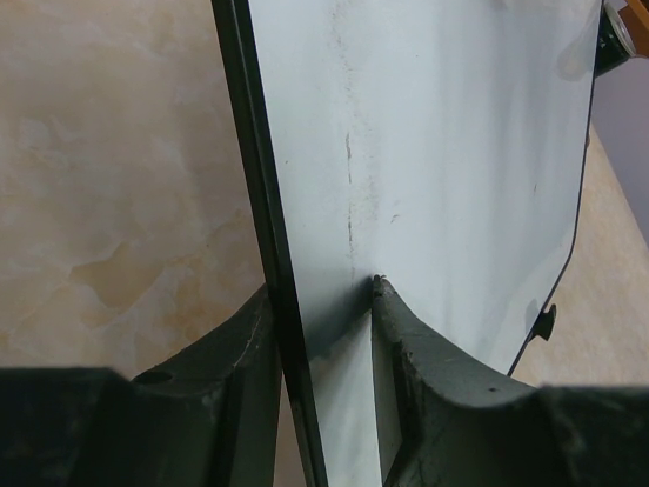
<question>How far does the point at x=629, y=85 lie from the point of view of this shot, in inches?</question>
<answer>approx. 29.4in</answer>
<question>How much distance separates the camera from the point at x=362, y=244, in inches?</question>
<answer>approx. 5.4in</answer>
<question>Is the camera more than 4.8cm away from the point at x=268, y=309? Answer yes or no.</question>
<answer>yes</answer>
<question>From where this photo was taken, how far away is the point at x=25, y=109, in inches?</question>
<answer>approx. 8.6in</answer>
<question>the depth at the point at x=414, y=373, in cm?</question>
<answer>approx. 7.8cm</answer>
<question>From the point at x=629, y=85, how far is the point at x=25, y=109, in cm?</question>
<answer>approx. 86.1cm</answer>
